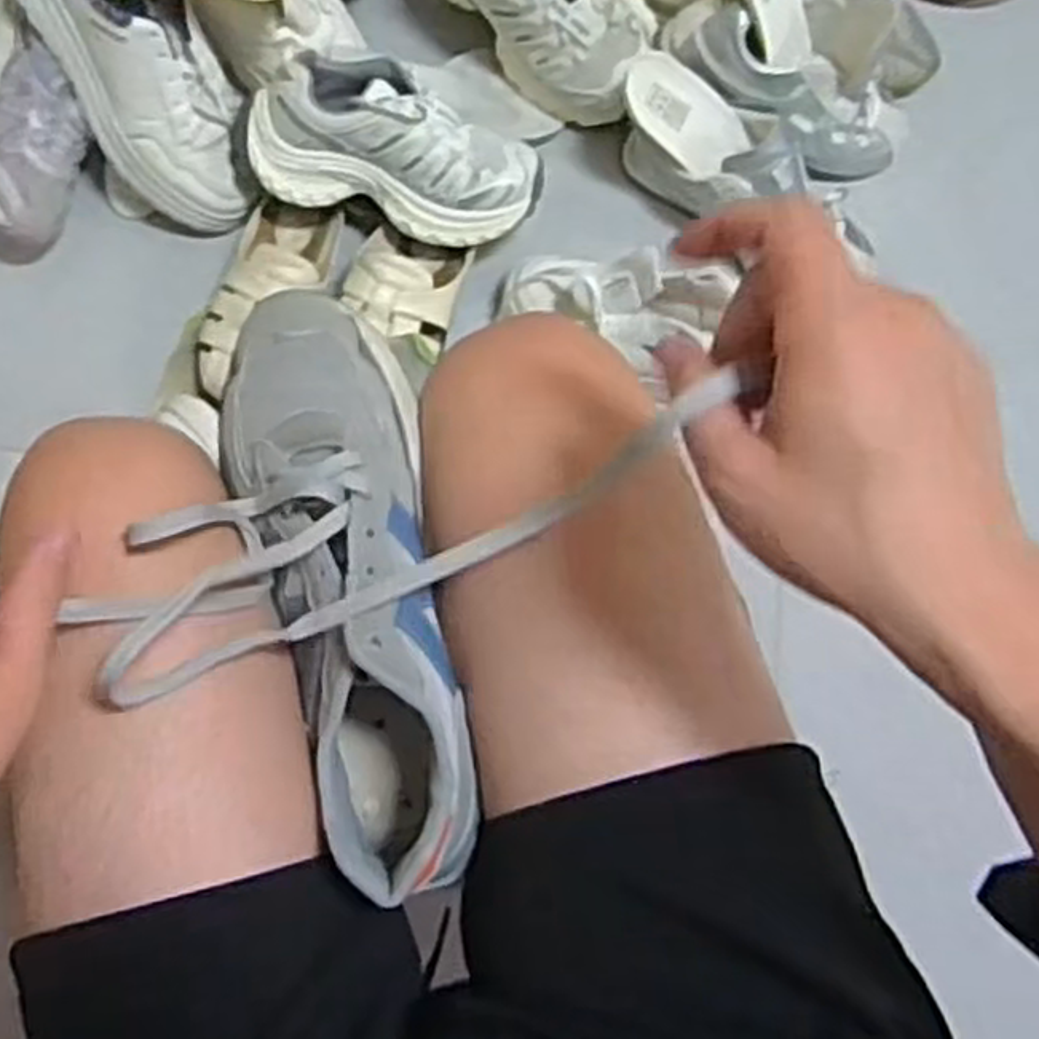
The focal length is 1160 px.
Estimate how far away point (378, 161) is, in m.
0.943
